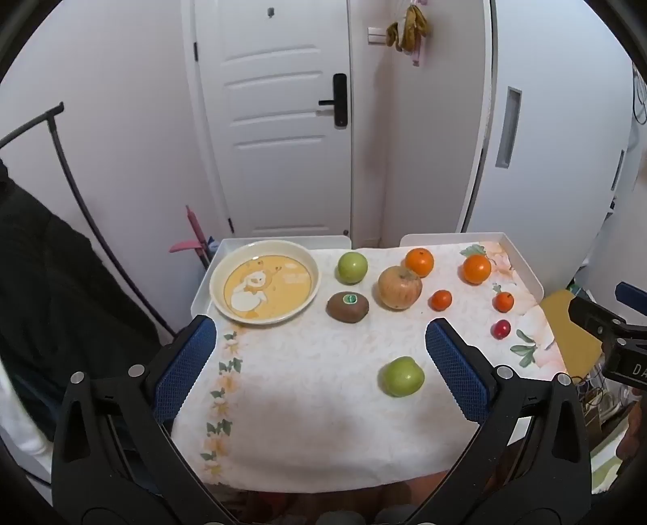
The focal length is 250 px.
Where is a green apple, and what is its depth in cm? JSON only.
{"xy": [354, 265], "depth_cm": 42.0}
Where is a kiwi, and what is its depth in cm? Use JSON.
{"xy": [347, 307], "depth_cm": 36.3}
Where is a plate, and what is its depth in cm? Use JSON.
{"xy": [266, 281], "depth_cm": 44.5}
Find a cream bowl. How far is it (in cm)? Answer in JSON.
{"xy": [273, 246], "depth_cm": 49.3}
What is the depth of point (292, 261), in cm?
48.4
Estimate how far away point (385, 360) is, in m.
0.320
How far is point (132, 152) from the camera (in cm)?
64.1
